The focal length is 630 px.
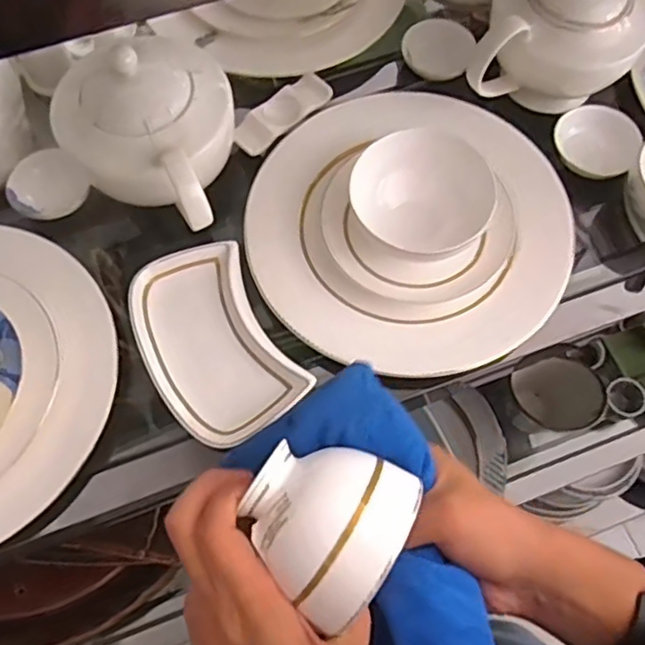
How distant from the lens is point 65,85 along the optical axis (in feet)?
1.65

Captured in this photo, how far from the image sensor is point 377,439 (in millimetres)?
339

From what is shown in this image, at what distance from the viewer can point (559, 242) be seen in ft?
1.64

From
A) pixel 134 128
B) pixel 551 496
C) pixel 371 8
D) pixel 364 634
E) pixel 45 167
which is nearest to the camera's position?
pixel 364 634

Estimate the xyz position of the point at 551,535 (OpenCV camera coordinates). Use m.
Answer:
(0.124, 0.115, 0.341)

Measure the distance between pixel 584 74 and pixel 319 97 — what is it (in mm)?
230

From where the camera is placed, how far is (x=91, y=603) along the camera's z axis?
2.447 feet

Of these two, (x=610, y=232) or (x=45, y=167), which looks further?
(x=610, y=232)

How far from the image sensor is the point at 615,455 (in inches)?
41.24

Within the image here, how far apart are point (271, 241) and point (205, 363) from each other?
0.369ft

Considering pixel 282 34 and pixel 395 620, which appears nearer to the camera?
pixel 395 620

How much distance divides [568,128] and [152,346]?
0.40 m

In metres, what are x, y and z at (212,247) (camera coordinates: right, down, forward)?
(-0.089, -0.061, 0.518)

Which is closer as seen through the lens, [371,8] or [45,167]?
[45,167]

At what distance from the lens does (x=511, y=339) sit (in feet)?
1.60

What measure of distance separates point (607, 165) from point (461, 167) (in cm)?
15.5

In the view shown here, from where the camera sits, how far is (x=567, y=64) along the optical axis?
52.1 cm

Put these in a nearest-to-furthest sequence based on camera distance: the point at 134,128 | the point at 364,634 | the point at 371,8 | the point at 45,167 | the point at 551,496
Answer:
the point at 364,634 < the point at 134,128 < the point at 45,167 < the point at 371,8 < the point at 551,496

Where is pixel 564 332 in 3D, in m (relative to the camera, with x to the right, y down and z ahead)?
(0.191, 0.008, 0.497)

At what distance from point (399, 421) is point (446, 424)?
348 mm

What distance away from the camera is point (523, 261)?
0.50 meters

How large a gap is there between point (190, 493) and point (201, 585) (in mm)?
44

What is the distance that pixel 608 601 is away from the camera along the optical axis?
33.2 cm
